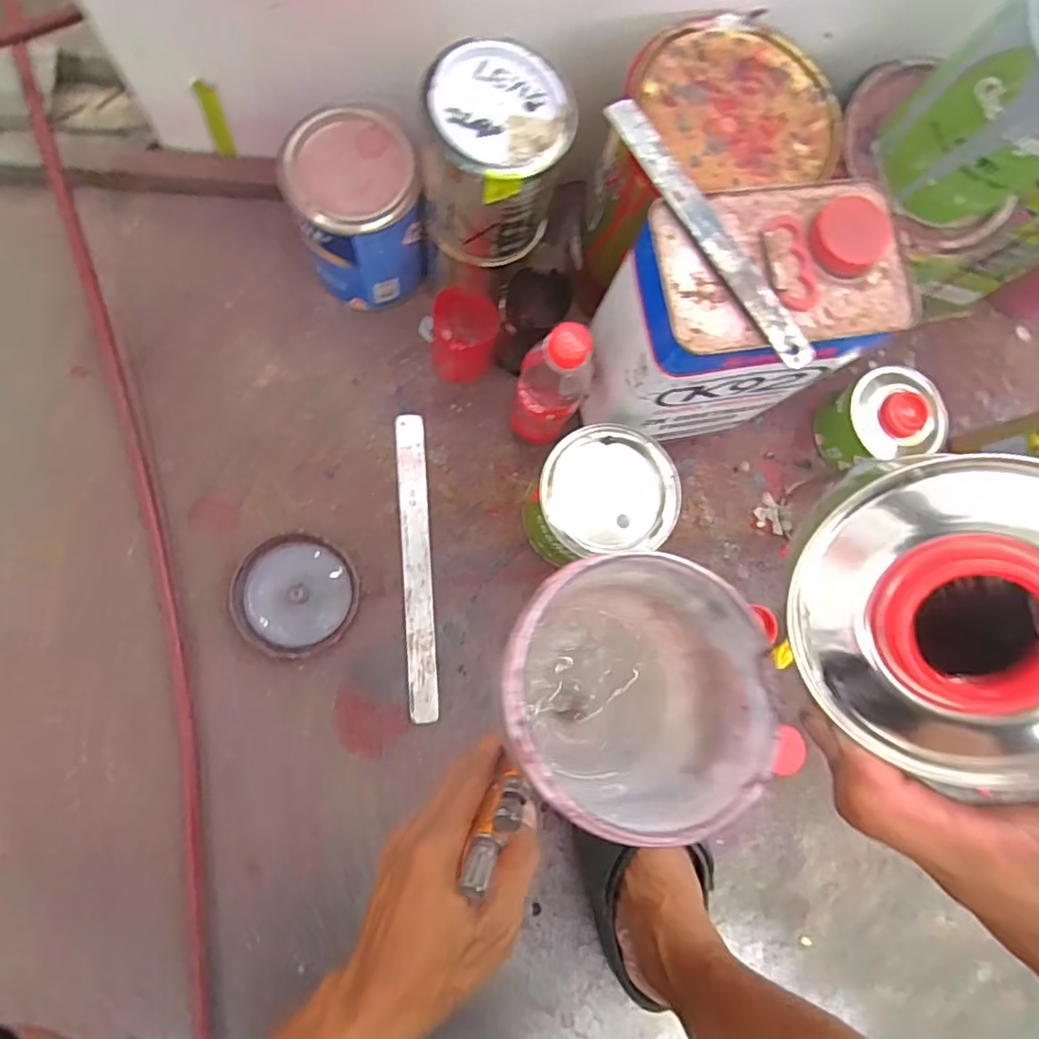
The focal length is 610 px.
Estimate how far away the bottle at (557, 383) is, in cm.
50.8
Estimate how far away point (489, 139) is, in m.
0.413
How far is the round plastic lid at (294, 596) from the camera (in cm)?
54.2
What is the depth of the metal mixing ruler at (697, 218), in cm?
37.7
